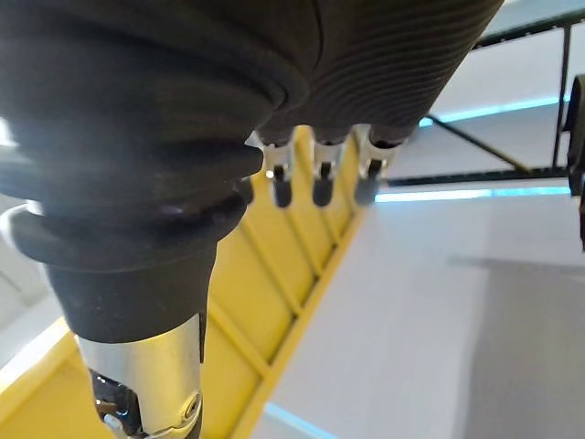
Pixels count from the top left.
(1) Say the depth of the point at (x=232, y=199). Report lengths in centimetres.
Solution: 6.2 cm
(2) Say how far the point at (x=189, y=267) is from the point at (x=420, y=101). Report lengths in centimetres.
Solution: 7.1 cm
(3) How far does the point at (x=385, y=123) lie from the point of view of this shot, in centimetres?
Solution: 7.9 cm
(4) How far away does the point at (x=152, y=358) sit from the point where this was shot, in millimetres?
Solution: 69 mm
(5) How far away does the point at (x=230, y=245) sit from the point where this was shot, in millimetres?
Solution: 625 mm
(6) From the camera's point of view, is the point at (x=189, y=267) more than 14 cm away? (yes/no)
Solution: no
